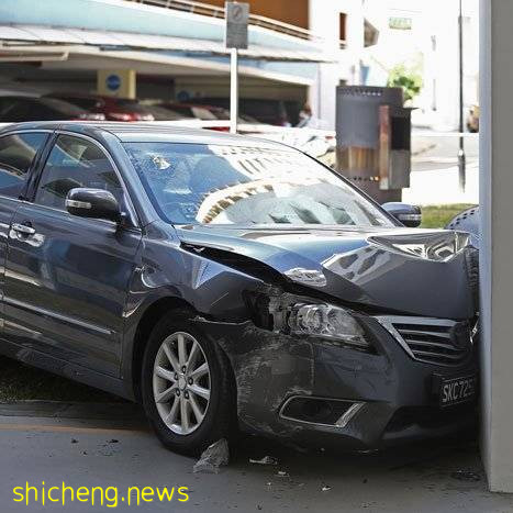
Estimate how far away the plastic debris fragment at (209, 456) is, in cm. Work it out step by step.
Edges: (193, 472), (228, 446)
Actual size ≈ 20.5 cm
Size in pixels = √((228 - 193)² + (472 - 446)²) = 44 px
Focal length ≈ 1260 px
Depth = focal length × actual size / size in pixels = 1260 × 20.5 / 44 = 587.0 cm
